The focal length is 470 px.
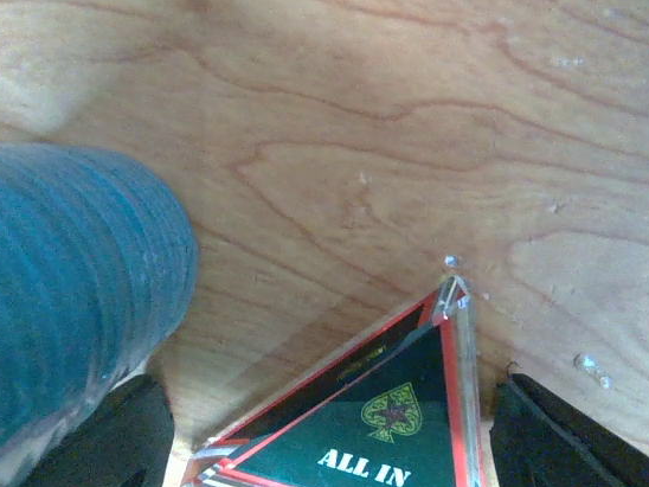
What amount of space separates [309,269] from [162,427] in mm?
38

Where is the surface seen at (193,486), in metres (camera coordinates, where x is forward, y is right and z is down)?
(0.100, -0.028, 0.052)

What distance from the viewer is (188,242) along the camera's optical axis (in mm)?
80

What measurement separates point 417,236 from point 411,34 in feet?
0.111

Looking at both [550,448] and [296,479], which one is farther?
[296,479]

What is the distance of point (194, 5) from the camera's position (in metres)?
0.071

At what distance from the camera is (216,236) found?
8.4 centimetres

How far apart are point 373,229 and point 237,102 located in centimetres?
3.2

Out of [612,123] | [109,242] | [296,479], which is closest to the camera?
[109,242]

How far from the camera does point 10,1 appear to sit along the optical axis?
0.233 ft

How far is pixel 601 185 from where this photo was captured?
3.18 inches

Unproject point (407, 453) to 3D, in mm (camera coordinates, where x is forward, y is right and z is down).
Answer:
(95, 17, 43)

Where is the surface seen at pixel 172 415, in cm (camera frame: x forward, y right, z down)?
(8.9, -2.9, 3.3)

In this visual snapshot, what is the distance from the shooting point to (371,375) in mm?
90

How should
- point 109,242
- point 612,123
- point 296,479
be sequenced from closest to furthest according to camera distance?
1. point 109,242
2. point 612,123
3. point 296,479

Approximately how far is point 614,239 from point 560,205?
13 millimetres

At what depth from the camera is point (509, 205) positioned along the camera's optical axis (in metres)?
0.082

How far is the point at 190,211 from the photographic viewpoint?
8.3 centimetres

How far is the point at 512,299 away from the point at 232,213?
0.180 ft

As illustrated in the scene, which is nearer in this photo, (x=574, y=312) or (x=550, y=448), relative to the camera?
(x=550, y=448)

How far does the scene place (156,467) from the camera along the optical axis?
84 millimetres

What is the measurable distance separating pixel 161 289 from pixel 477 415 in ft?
0.220
